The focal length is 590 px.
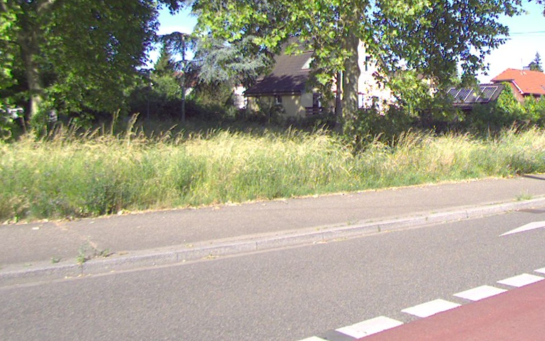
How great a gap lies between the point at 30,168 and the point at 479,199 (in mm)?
7331

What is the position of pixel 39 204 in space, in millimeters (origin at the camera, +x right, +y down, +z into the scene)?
(-3105, 421, 8477)

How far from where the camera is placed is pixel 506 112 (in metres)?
35.4

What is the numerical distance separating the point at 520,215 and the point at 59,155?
7.29 meters

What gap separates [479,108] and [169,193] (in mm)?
29397

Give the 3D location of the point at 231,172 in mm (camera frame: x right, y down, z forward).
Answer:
(-666, 25, 10182)

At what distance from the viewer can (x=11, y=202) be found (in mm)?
8453

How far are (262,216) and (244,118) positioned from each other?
35.2 meters

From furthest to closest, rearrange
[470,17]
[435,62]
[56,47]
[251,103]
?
[251,103]
[56,47]
[435,62]
[470,17]

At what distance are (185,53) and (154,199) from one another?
4873 centimetres

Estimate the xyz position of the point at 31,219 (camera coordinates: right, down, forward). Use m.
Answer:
(-3.16, 0.60, 8.34)

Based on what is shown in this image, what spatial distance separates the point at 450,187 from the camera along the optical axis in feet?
38.0

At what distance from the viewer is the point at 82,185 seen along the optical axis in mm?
8830

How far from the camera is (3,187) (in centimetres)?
859

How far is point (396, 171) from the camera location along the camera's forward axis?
1224cm

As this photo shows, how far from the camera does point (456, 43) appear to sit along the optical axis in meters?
19.8

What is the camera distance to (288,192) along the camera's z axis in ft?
34.1

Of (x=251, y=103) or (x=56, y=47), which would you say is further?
(x=251, y=103)

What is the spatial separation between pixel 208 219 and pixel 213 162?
10.6 feet

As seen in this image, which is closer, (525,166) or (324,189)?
(324,189)

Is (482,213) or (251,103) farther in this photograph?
(251,103)

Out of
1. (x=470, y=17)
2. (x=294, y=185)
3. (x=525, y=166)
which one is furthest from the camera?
(x=470, y=17)

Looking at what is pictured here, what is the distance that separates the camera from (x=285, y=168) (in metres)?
10.9
